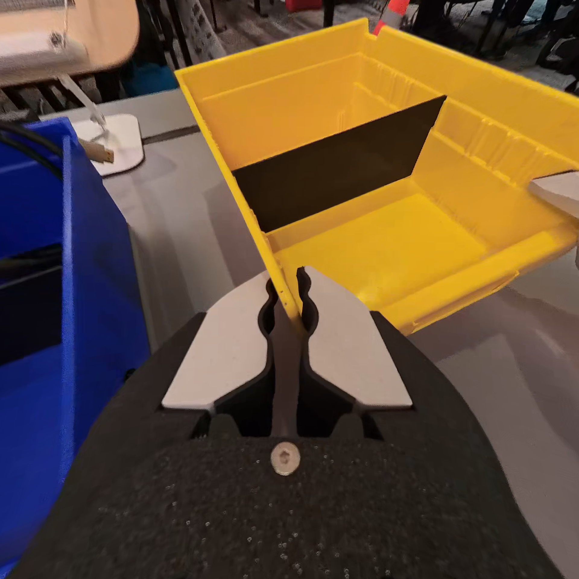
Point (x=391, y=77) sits 24.9 cm from the camera.
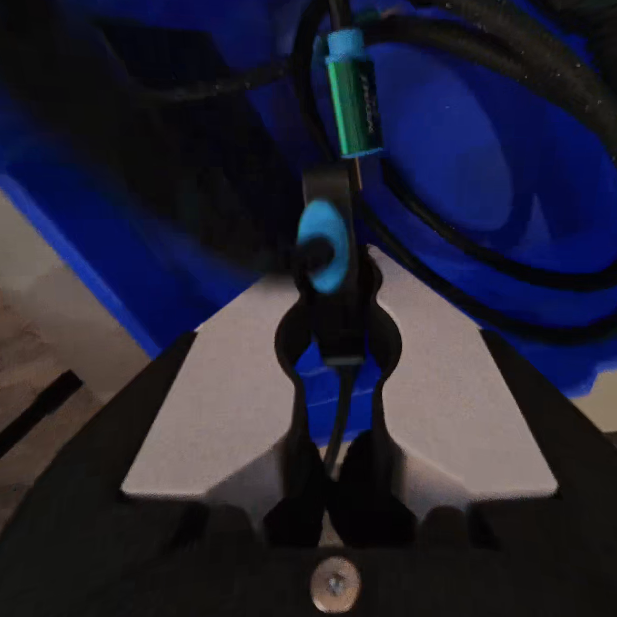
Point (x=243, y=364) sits 8.8 cm from the camera.
